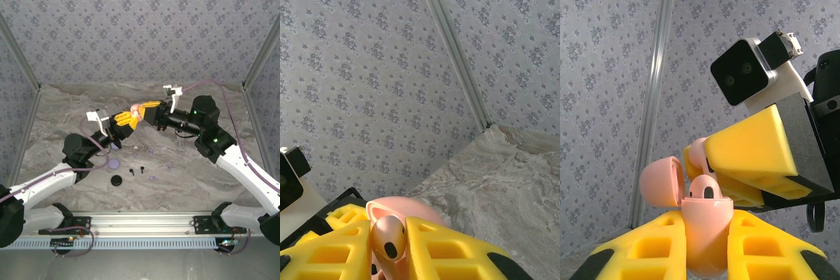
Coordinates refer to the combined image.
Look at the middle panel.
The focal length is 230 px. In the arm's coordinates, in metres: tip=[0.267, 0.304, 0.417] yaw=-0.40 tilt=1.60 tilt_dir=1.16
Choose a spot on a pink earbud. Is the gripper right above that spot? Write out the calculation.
Pink earbud: at (386, 233)
Going straight down, the gripper lands at: (388, 229)
Offset right in the picture ≈ 0.003 m
Offset up in the picture ≈ -0.010 m
Picture right, in the arm's axes = (cos(yaw), sin(yaw)) = (cos(-0.40), sin(-0.40)) = (0.921, -0.389)
Picture up, in the arm's axes = (-sin(yaw), cos(yaw)) = (0.389, 0.921)
Move = offset right * picture right + offset up * picture up = 0.003 * (0.921, -0.389) + (-0.010) * (0.389, 0.921) = (-0.001, -0.010) m
Goal = tip + move = (0.267, 0.304) + (-0.001, -0.010) = (0.266, 0.294) m
Distance to move = sqrt((-0.001)^2 + (-0.010)^2) = 0.010 m
Lined up (within 0.02 m)? 0.010 < 0.02, so yes
